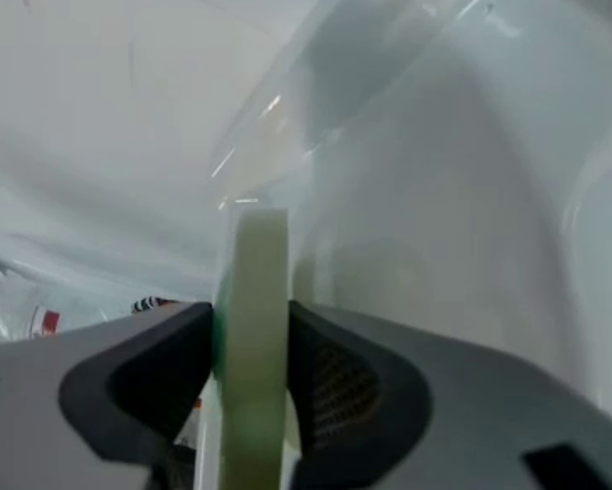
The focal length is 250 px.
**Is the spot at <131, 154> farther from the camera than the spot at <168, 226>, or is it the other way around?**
the spot at <168, 226>

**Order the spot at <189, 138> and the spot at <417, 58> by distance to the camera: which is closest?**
the spot at <417, 58>

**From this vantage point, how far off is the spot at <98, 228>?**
43.9 centimetres

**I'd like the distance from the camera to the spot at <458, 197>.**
10.3 centimetres

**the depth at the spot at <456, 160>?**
10.0 centimetres

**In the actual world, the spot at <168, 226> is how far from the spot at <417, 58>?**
43.3 centimetres

